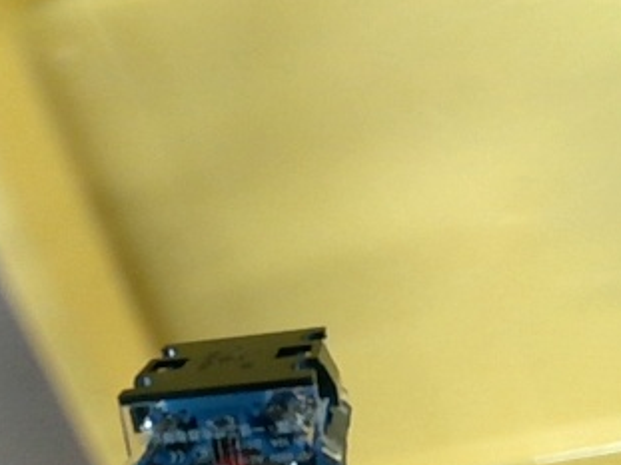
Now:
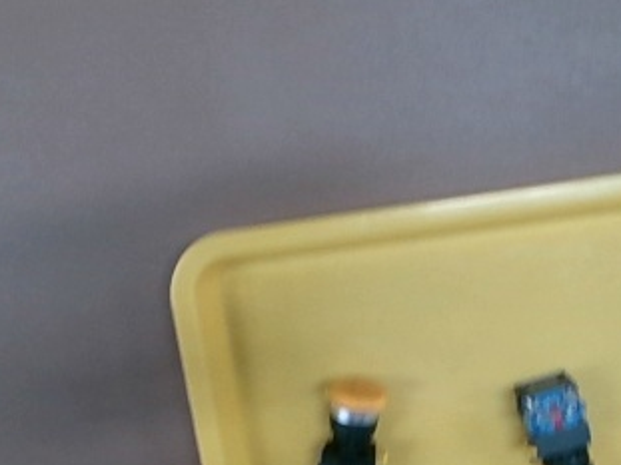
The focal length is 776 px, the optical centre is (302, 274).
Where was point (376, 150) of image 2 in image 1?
out of view
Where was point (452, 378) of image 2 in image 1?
[481, 170]
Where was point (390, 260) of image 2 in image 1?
out of view
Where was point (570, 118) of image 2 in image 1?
out of view
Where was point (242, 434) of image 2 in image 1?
[123, 309]
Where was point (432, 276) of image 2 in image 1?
out of view
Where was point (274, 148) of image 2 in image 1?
out of view
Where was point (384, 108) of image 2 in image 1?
out of view
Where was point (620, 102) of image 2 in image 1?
out of view
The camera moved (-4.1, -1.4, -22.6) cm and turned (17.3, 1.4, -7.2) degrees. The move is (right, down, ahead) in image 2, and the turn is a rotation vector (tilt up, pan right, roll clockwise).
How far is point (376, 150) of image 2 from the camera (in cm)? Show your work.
Same point in image 1: out of view, so can't triangulate
Estimated depth ~ 45.7 cm
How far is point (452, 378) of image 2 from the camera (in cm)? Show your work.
Same point in image 1: (481, 170)
Lens distortion: small
With the camera's turn undone = (481, 170) rotated by (-17.3, -1.4, 7.2) degrees = (459, 428)
Parallax in y = 428 - 378 = 50 px
Pixels from centre = 428 - 274 = 154 px
Depth = (focal length * move down - pixels from centre * move ahead) / parallax = (776 * (-1.4) - 154 * (-22.6)) / 50 = (-1086.4 - (-3480.4)) / 50 = 2394 / 50 = 47.9 cm
